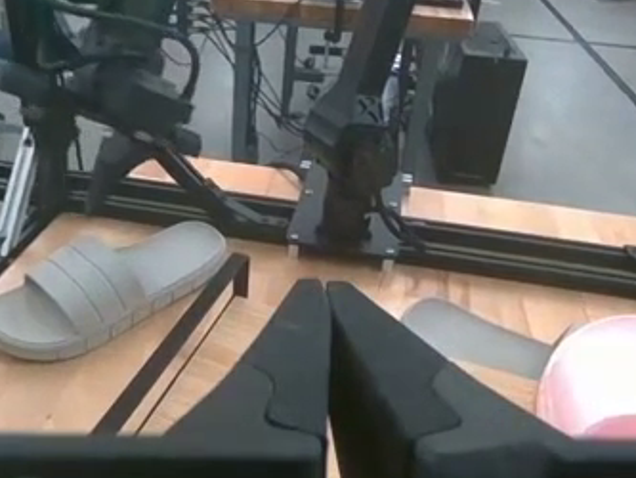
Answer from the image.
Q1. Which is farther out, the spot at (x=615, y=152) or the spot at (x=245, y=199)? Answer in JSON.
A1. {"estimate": "spot at (x=615, y=152)"}

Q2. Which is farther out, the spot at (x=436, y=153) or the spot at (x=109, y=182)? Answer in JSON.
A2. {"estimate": "spot at (x=436, y=153)"}

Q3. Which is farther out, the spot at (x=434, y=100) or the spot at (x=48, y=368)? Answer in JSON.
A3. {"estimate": "spot at (x=434, y=100)"}

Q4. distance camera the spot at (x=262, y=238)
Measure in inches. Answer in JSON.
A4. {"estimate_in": 28.3}

